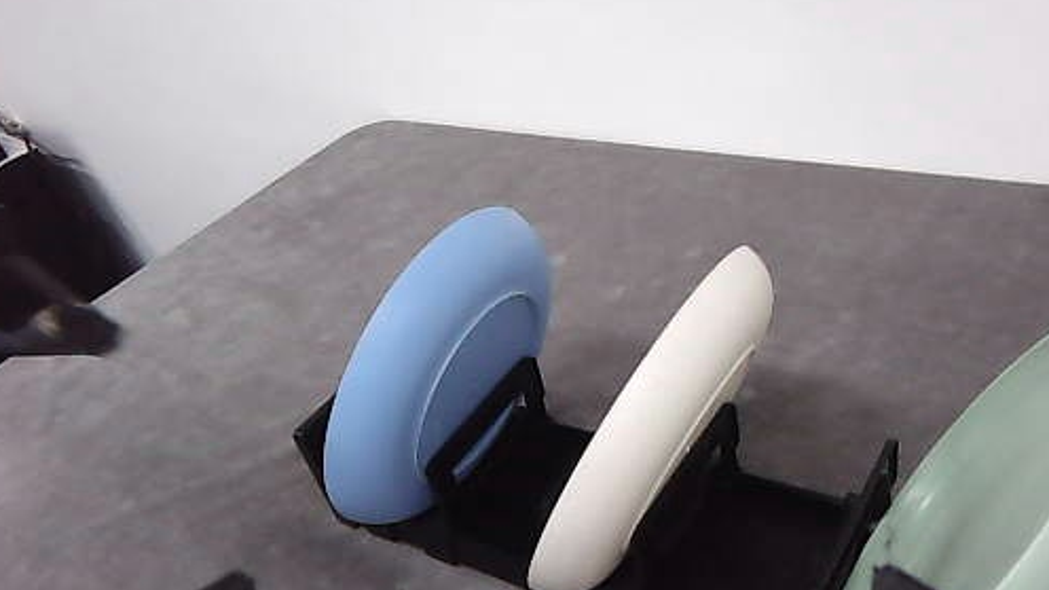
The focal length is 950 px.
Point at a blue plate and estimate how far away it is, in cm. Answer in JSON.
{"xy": [464, 311], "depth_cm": 49.1}
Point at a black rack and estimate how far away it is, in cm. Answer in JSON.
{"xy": [741, 559], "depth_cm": 51.9}
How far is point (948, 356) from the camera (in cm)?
61.5
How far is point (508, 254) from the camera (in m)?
0.52
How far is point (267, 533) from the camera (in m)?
0.63
